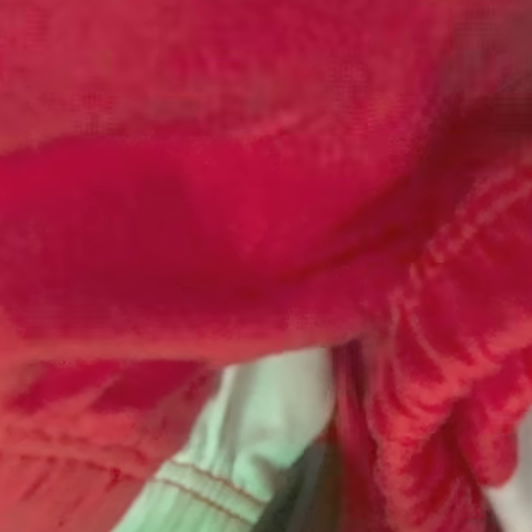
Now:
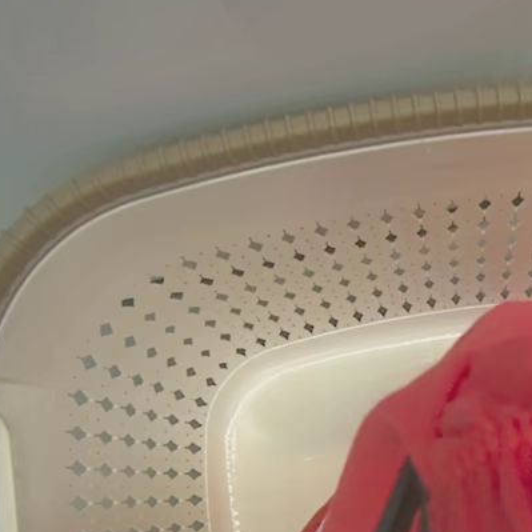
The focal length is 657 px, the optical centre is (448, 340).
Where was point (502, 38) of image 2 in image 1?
out of view
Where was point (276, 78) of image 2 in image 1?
out of view
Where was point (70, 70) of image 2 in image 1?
out of view
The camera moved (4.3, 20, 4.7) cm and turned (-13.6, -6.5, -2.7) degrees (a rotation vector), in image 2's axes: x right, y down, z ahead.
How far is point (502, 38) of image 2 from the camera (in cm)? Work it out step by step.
Same point in image 1: out of view, so can't triangulate
Estimated depth ≈ 17.6 cm
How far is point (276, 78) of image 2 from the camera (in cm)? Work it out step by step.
Same point in image 1: out of view, so can't triangulate
Estimated depth ≈ 16.7 cm
